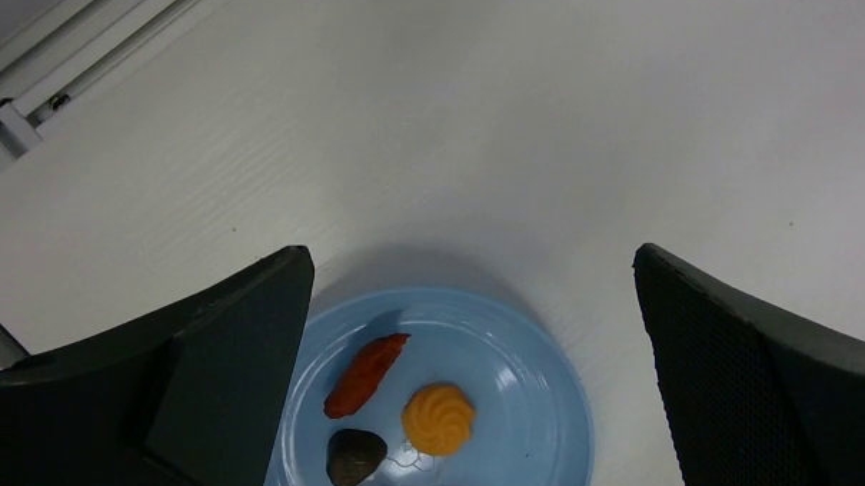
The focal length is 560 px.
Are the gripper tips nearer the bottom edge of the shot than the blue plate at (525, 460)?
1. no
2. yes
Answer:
1
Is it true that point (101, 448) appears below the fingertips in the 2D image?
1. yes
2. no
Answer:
1
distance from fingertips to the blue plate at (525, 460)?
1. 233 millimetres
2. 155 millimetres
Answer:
1
